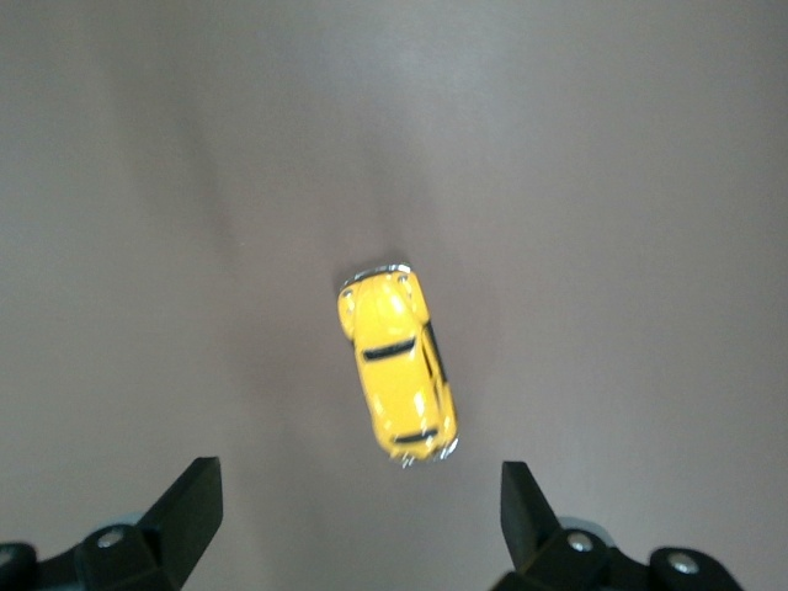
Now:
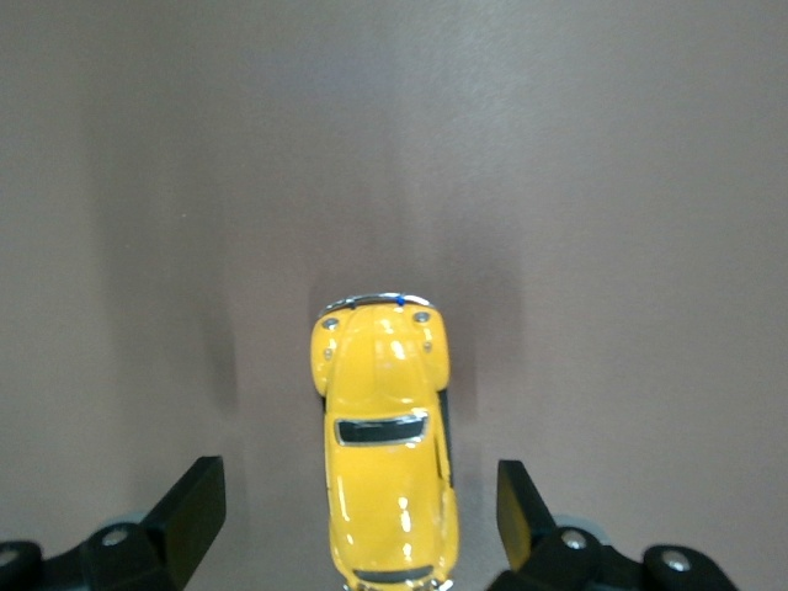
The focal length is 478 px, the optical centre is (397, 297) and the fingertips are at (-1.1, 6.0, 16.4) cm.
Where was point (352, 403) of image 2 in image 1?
[369, 338]
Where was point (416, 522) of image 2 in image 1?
[424, 405]
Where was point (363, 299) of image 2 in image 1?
[366, 274]
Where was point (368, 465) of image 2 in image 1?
[385, 374]
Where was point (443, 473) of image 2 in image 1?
[434, 371]
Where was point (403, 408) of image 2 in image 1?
[400, 335]
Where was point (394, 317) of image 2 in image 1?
[386, 281]
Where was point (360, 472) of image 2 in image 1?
[381, 379]
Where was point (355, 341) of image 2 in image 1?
[364, 301]
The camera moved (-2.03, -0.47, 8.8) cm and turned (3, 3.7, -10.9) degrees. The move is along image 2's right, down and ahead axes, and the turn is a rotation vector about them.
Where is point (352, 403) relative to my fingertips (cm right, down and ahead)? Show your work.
Match in image 1: (369, 338)
Lens distortion: small
With the camera's turn undone = (369, 338) rotated by (-3, -3.7, 10.9) degrees = (328, 354)
Parallax in y = 354 - 403 = -49 px
Pixels from centre = 354 - 297 = 57 px
Depth = (focal length · move down - pixels from centre · move ahead) / parallax = (478 · (-0.47) - 57 · 8.8) / (-49) = (-224.66 - 501.6) / (-49) = -726.26 / (-49) = 14.8 cm
Right of the camera = (x - centre x) · depth / focal length = (352 - 397) · 14.8 / 478 = -1.4 cm
Down from the camera = (y - centre y) · depth / focal length = (403 - 297) · 14.8 / 478 = 3.3 cm
Offset = (right, down, depth) - fingertips = (-1.4, 3.3, 14.8) - (-1.1, 6.0, 16.4) = (-0.3, -2.7, -1.6) cm
Would closing now pinch that exact spot? no
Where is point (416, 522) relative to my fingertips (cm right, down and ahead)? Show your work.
Match in image 1: (424, 405)
Lens distortion: small
With the camera's turn undone = (424, 405) rotated by (-3, -3.7, 10.9) degrees = (370, 432)
Parallax in y = 432 - 522 = -90 px
Pixels from centre = 432 - 297 = 135 px
Depth = (focal length · move down - pixels from centre · move ahead) / parallax = (478 · (-0.47) - 135 · 8.8) / (-90) = (-224.66 - 1188) / (-90) = -1412.66 / (-90) = 15.7 cm
Right of the camera = (x - centre x) · depth / focal length = (416 - 397) · 15.7 / 478 = 0.6 cm
Down from the camera = (y - centre y) · depth / focal length = (522 - 297) · 15.7 / 478 = 7.4 cm
Offset = (right, down, depth) - fingertips = (0.6, 7.4, 15.7) - (-1.1, 6.0, 16.4) = (1.7, 1.4, -0.7) cm
Would closing now pinch that exact spot? maybe
